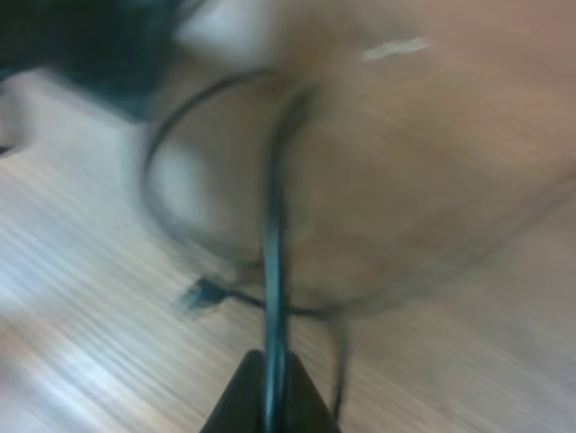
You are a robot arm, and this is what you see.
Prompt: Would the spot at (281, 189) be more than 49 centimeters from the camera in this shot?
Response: no

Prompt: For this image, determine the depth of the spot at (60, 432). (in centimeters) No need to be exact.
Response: 27 centimeters, roughly.

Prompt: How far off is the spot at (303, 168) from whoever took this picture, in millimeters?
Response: I'd say 247 millimeters.

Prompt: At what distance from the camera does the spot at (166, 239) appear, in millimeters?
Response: It's roughly 260 millimeters from the lens.

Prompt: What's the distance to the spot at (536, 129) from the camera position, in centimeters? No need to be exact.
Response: It's about 23 centimeters away.

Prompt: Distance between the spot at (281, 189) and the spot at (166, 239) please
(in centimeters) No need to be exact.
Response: They're about 8 centimeters apart.

